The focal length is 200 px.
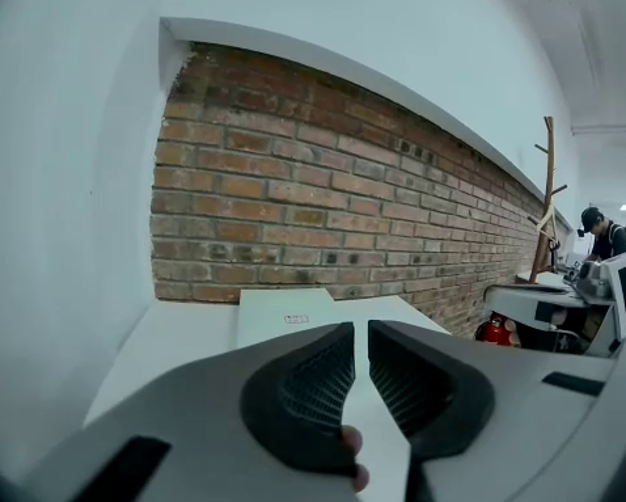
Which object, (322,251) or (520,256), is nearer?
(322,251)

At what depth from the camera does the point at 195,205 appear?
18.49 inches

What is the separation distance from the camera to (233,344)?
0.411 metres

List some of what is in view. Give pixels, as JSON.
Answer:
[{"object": "wooden coat stand", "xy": [548, 199]}]

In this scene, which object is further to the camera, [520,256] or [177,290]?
[520,256]

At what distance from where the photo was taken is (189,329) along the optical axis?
0.424m

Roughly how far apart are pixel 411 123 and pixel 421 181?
216 mm

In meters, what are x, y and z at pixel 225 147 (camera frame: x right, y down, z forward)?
(-0.226, -0.249, 0.451)

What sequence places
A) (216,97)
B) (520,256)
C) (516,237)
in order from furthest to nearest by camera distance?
(520,256)
(516,237)
(216,97)

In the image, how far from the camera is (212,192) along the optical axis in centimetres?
47.3

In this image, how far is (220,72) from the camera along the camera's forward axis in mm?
386

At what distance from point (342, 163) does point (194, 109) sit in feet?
1.383

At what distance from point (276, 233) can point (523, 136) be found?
51.17 inches

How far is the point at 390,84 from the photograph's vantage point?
38.2 cm

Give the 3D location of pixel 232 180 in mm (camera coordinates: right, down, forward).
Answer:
(-207, -172, 478)

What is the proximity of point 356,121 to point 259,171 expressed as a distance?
1.057 feet

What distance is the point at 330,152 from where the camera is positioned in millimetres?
522

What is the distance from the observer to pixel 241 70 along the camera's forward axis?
1.298 feet
